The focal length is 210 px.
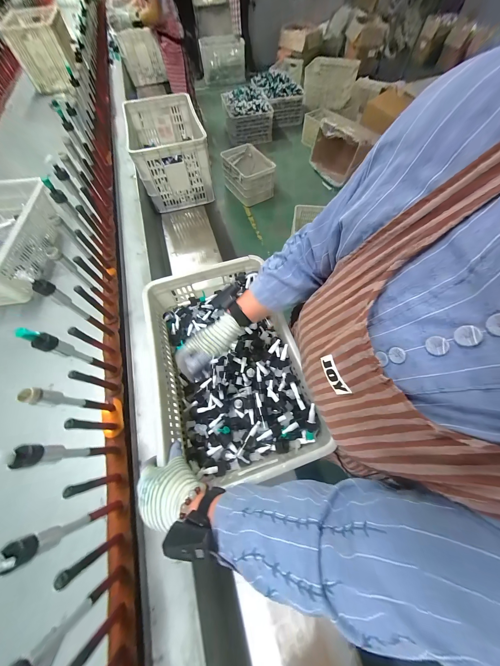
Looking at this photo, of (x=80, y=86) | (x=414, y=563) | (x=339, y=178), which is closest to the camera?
(x=414, y=563)

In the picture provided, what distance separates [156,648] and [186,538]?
32.5 centimetres

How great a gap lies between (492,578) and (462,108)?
0.31m

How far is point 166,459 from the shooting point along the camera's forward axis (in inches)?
16.14

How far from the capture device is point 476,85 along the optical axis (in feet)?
0.46

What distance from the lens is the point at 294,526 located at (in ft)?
0.78

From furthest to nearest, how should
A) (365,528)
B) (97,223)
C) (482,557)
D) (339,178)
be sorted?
(339,178)
(97,223)
(365,528)
(482,557)

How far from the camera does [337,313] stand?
9.82 inches

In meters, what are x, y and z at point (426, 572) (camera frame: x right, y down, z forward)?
(0.131, 0.177, 0.156)

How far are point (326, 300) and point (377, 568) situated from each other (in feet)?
0.86

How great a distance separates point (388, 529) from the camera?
18.6cm

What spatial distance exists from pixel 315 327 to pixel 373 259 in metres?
0.11

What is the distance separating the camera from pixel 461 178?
0.491 ft

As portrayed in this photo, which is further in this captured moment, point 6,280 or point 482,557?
point 6,280

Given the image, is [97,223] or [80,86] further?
[80,86]

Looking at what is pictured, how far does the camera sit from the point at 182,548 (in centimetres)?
26.7

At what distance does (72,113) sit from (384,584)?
4.469ft

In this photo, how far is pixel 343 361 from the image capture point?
0.23 meters

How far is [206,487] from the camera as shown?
0.34 metres

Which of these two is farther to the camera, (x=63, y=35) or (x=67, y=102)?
(x=63, y=35)

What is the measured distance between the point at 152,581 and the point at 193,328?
56.7 cm

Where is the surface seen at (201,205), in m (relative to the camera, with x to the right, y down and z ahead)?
(-0.272, -0.709, 1.171)

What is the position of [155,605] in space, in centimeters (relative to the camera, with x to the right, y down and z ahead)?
(-17.9, 51.8, 39.9)
